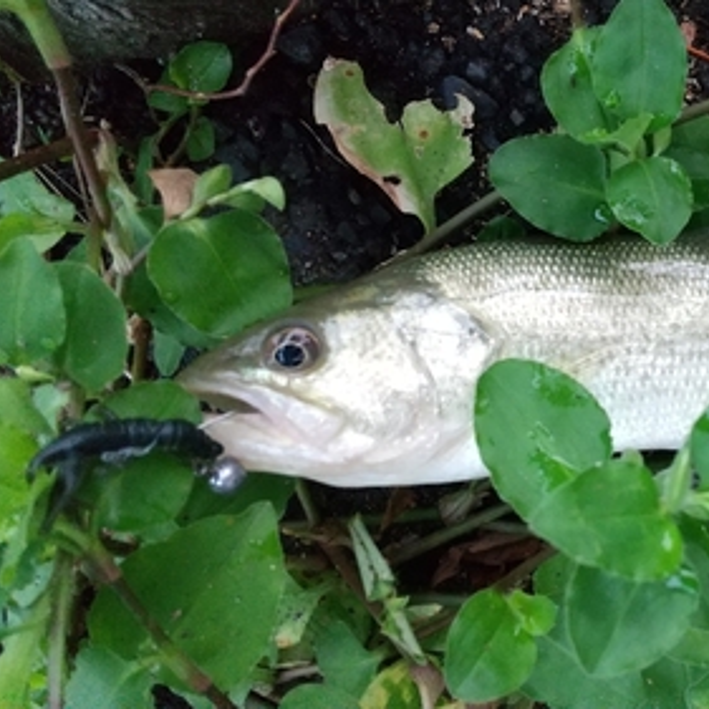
What does the black plastic worm lure at (124,450) measure across? No need to be exact.
=> 9 millimetres
Find the real distance, not the image one, between the fish at (624,329) and the black plastic worm lure at (124,450). No need to be exact.
=> 138 millimetres
What depth does the camera see the black plastic worm lure at (124,450) at? No need to be exact.
=> 380 millimetres
